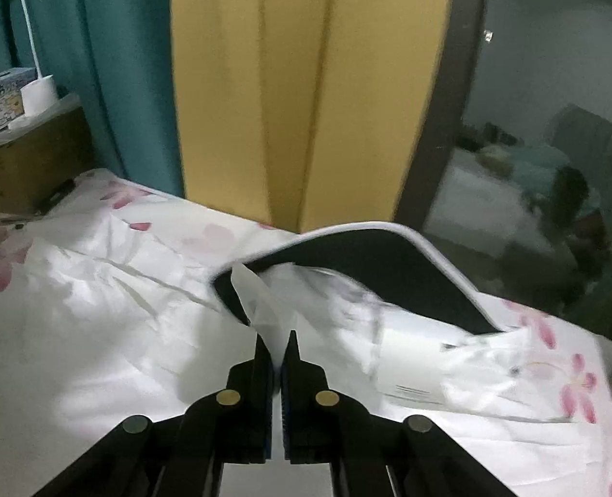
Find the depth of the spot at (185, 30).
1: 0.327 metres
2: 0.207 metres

2

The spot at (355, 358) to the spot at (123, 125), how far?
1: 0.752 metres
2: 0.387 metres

2

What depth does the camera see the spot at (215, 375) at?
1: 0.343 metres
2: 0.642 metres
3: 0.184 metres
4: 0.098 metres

3

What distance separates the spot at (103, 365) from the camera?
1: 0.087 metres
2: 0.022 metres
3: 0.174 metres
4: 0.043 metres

3

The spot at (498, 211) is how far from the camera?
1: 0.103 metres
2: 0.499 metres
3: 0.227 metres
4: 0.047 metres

2

